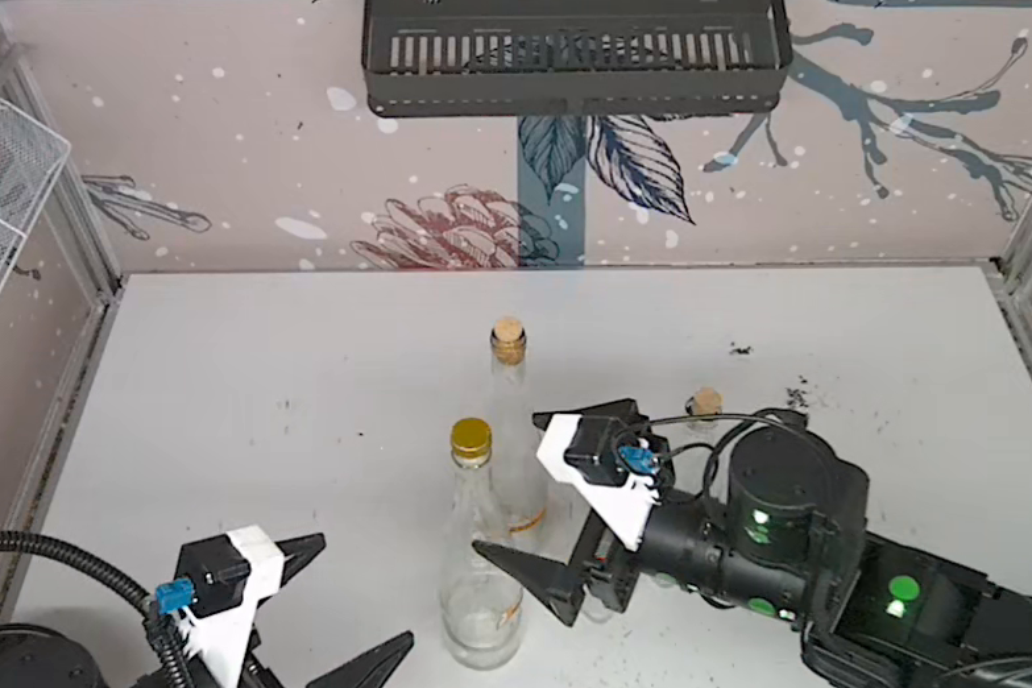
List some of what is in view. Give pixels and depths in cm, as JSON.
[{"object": "black hanging metal basket", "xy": [434, 45], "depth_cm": 95.2}]
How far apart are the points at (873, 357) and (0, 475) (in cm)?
103.1
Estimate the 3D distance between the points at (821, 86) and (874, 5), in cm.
10.2
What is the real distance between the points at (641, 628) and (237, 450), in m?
0.483
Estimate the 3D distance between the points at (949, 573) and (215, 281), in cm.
97.0
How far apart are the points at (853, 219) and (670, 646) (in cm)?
61.3
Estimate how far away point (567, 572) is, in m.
0.562
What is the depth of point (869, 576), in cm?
54.5
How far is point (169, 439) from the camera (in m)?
1.087
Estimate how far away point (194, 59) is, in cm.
104.7
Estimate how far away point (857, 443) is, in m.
1.072
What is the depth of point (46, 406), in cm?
116.0
